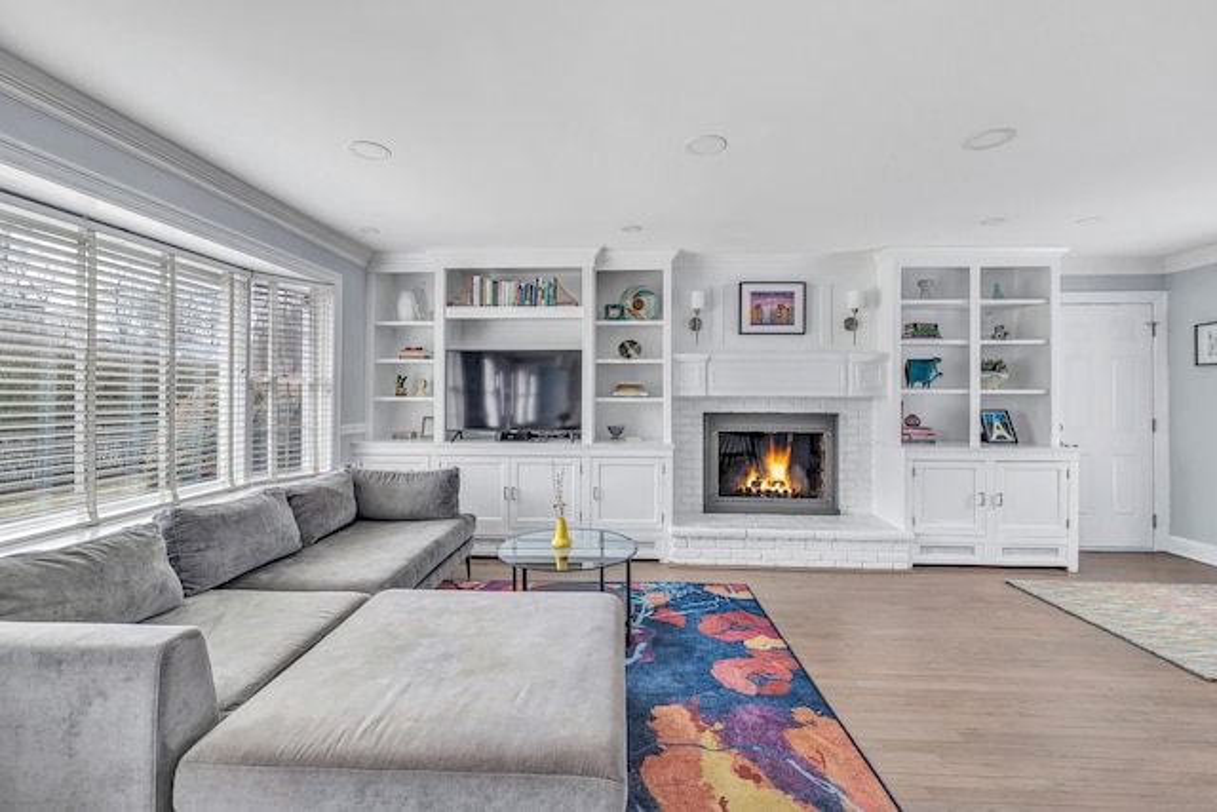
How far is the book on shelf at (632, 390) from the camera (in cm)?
433.6
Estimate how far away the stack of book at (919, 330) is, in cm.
418.8
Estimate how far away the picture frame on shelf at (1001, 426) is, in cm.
419.5
